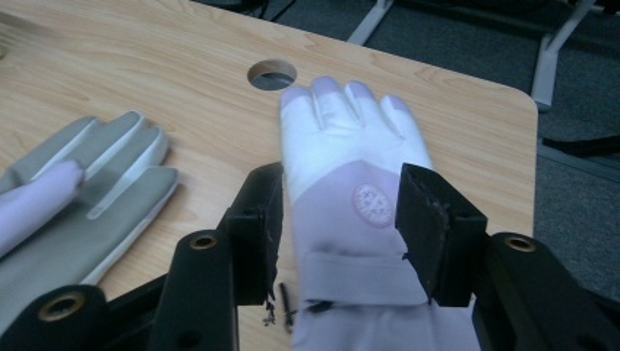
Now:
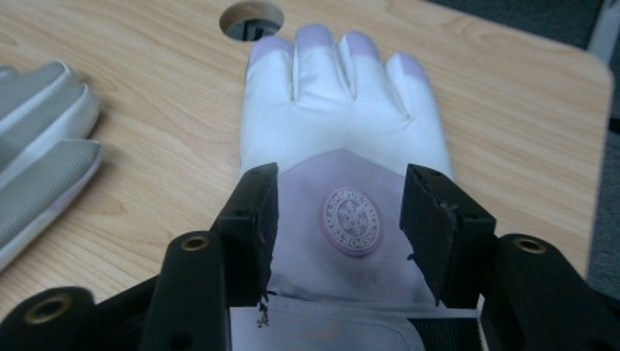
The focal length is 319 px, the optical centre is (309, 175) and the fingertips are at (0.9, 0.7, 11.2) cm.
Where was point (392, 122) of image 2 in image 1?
[391, 141]
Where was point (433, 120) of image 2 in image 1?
[418, 139]
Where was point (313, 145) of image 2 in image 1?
[340, 158]
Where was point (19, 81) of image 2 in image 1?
[107, 126]
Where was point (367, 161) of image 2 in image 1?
[377, 167]
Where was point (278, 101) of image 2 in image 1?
[311, 131]
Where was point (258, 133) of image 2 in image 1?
[299, 154]
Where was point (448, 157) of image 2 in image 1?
[431, 164]
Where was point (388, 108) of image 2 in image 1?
[387, 132]
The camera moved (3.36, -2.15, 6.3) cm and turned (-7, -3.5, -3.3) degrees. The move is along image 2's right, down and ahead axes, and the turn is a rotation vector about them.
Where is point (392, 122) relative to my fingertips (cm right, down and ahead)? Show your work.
Match in image 1: (391, 141)
Lens distortion: small
With the camera's turn undone = (391, 141) rotated by (7, 3.5, 3.3) degrees = (417, 105)
Parallax in x = 417 - 392 = 25 px
Pixels from centre = 417 - 309 = 108 px
Depth = (focal length * move right - pixels from centre * move ahead) / parallax = (319 * 3.36 - 108 * 6.3) / 25 = (1071.84 - 680.4) / 25 = 391.44 / 25 = 15.7 cm
Right of the camera = (x - centre x) * depth / focal length = (392 - 309) * 15.7 / 319 = 4.1 cm
Down from the camera = (y - centre y) * depth / focal length = (122 - 175) * 15.7 / 319 = -2.6 cm
From the fingertips = (right, down, depth) - fingertips = (4.1, -2.6, 15.7) - (0.9, 0.7, 11.2) = (3.2, -3.3, 4.5) cm
Would closing now pinch that exact spot? no
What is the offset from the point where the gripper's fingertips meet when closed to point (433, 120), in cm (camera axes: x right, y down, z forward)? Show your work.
Match in image 1: (418, 139)
Lens distortion: small
With the camera's turn undone = (418, 139) rotated by (7, 3.5, 3.3) degrees = (446, 105)
Parallax in y = 105 - 120 = -15 px
Pixels from centre = 105 - 175 = -70 px
Depth = (focal length * move down - pixels from centre * move ahead) / parallax = (319 * (-2.15) - (-70) * 6.3) / (-15) = (-685.85 - (-441)) / (-15) = -244.85 / (-15) = 16.3 cm
Right of the camera = (x - centre x) * depth / focal length = (433 - 309) * 16.3 / 319 = 6.3 cm
Down from the camera = (y - centre y) * depth / focal length = (120 - 175) * 16.3 / 319 = -2.8 cm
From the fingertips = (right, down, depth) - fingertips = (6.3, -2.8, 16.3) - (0.9, 0.7, 11.2) = (5.4, -3.5, 5.1) cm
Would closing now pinch that exact spot? no
